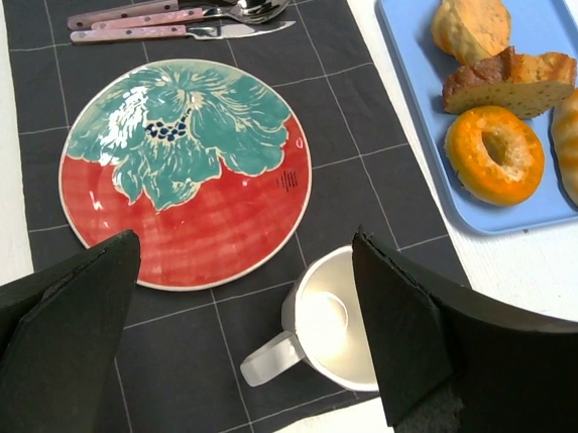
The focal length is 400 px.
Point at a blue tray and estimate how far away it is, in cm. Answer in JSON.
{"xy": [414, 49], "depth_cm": 43.5}
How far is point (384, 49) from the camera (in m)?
0.435
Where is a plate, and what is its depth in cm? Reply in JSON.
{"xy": [101, 221], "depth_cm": 33.2}
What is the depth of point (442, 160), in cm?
39.3
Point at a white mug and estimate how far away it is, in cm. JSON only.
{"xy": [328, 322], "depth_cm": 32.7}
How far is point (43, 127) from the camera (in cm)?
36.9
